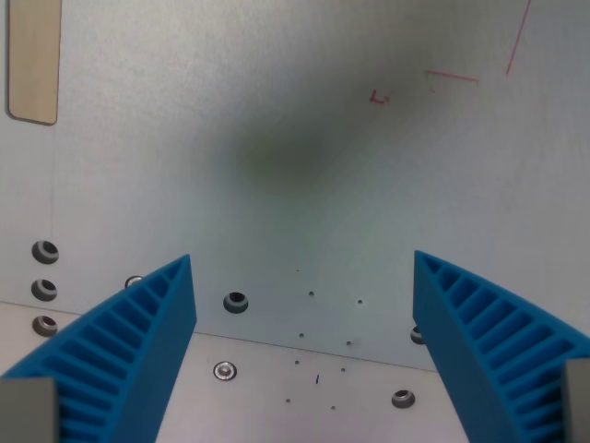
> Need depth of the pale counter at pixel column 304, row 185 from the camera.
14.8 inches
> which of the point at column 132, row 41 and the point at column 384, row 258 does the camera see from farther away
the point at column 384, row 258
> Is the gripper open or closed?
Open
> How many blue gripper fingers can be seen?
Two
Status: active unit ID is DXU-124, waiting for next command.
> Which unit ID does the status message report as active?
The active unit ID is DXU-124.
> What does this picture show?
A wrist camera looks down past two ribbed blue gripper fingers at a pale metallic surface with dark round holes, faint red marks and a tan flat strip in the upper left corner.
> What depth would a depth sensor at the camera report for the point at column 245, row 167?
14.5 inches
